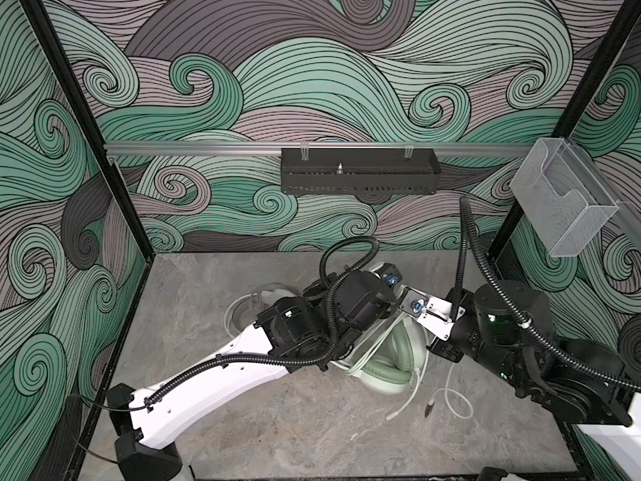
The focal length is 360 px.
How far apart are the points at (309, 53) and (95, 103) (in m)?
0.544
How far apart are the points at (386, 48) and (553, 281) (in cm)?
75.4
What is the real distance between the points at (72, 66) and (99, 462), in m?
0.909
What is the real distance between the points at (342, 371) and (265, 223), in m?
0.666
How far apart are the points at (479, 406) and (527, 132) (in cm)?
73.2
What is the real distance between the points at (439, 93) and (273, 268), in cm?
69.3
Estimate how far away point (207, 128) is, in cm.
95.8
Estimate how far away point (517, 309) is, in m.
0.370
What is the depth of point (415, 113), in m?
0.930
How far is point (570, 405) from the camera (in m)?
0.370
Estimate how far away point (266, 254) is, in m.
1.259
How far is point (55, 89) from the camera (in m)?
0.828
